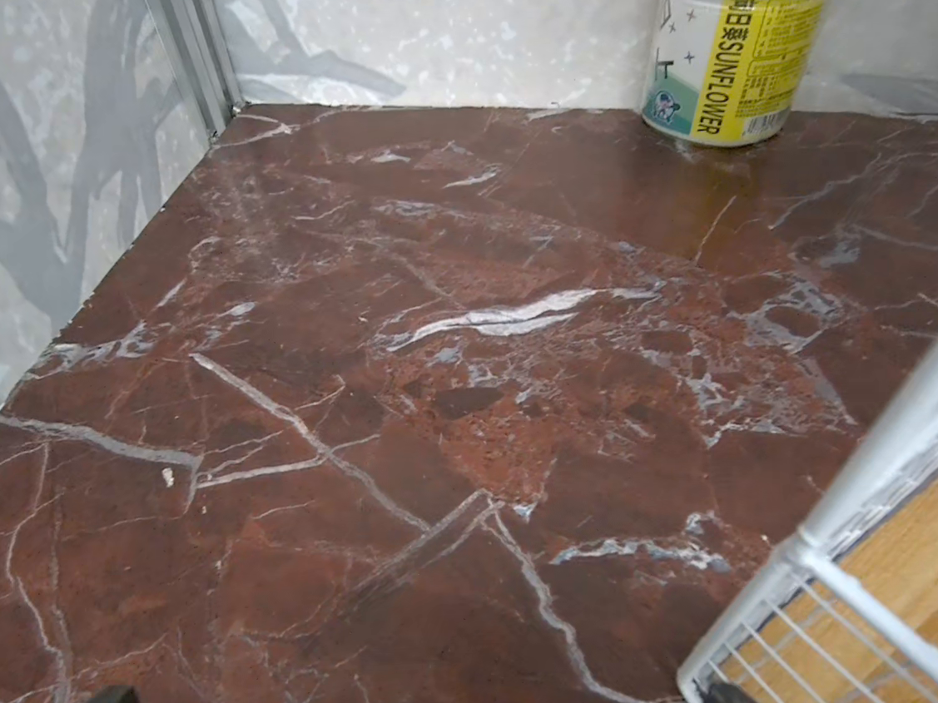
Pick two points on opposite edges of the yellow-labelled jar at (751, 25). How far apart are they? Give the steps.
Real size ≈ 7.8 cm
Edges: (660, 3), (812, 41)
Size in the image = sqrt((812 - 660)^2 + (41 - 3)^2) = 157 px
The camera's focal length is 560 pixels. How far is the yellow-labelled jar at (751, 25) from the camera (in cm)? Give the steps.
Distance from the camera = focal length * real size / size in the image = 560 * 7.8 / 157 = 27.8 cm
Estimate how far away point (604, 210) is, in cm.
29.6
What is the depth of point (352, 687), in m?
0.168
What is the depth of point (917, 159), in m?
0.297
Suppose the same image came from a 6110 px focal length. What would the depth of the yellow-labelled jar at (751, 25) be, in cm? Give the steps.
Distance from the camera = focal length * real size / size in the image = 6110 * 7.8 / 157 = 303.6 cm
